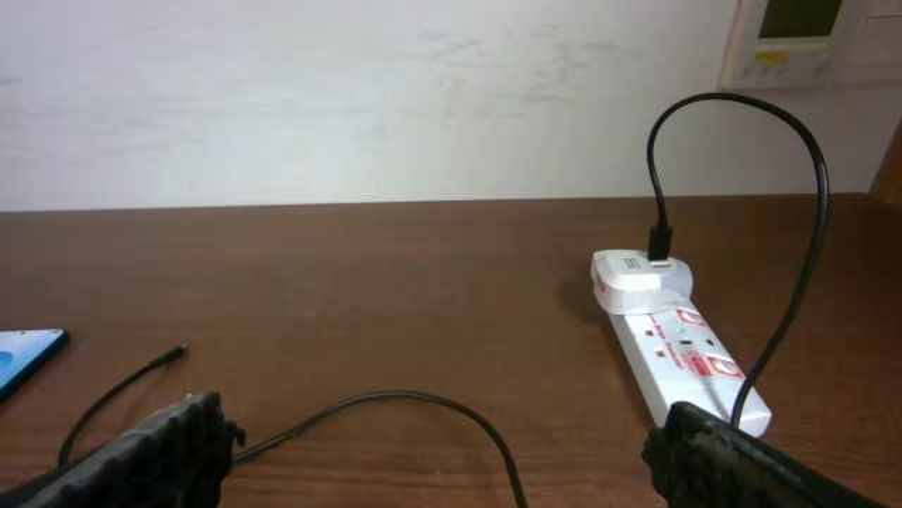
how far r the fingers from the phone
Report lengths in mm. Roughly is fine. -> It measures 443 mm.
